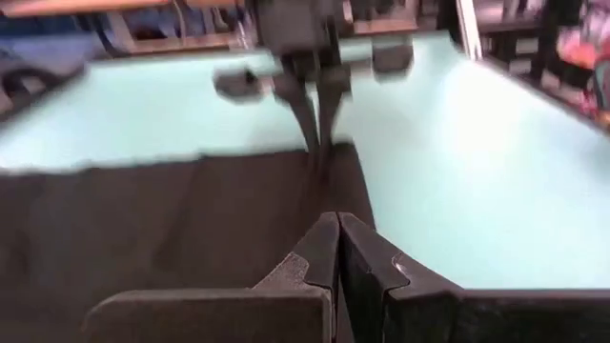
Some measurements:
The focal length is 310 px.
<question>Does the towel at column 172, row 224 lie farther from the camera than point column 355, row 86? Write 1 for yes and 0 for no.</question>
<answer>0</answer>
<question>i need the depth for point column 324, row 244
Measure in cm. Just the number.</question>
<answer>7.9</answer>
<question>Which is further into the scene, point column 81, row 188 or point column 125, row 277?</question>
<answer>point column 81, row 188</answer>
